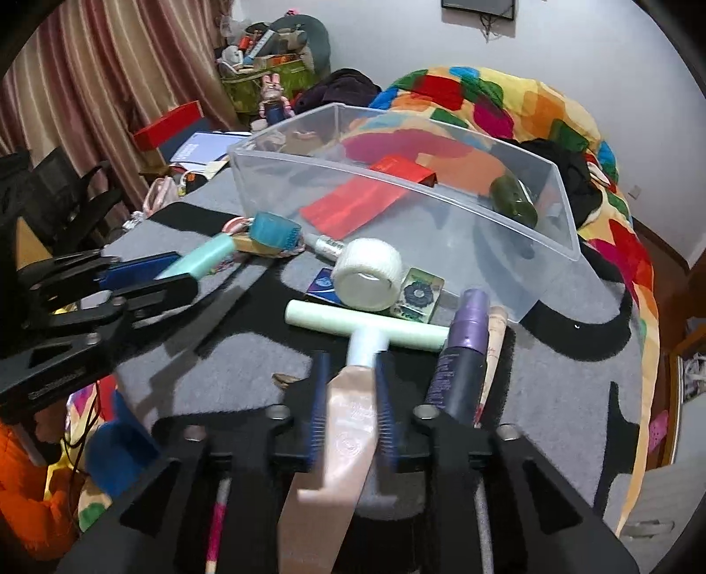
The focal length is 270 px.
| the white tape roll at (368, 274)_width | 4 cm |
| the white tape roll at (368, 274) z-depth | 14 cm |
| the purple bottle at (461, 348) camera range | 12 cm |
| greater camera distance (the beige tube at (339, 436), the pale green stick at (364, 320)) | the pale green stick |
